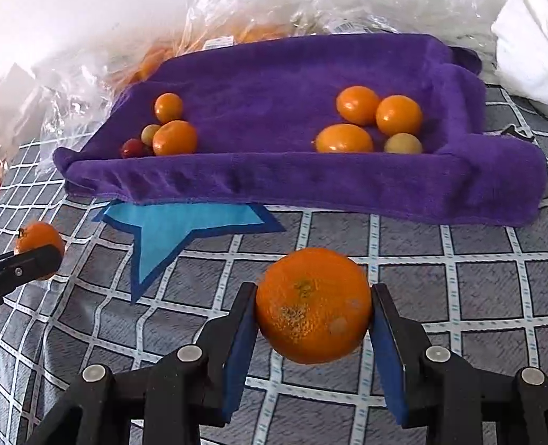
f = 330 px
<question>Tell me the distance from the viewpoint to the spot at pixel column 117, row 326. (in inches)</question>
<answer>Approximately 7.3 in.</answer>
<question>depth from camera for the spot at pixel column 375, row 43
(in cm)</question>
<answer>About 29.2 cm.</answer>
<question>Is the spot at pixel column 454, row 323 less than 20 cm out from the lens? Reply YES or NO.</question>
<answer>YES</answer>
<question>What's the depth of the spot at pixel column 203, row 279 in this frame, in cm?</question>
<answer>Around 19.7 cm.</answer>
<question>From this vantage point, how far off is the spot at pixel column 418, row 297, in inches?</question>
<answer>Approximately 6.0 in.</answer>
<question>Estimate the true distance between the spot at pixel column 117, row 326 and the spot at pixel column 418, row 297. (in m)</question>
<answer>I get 0.180 m.</answer>
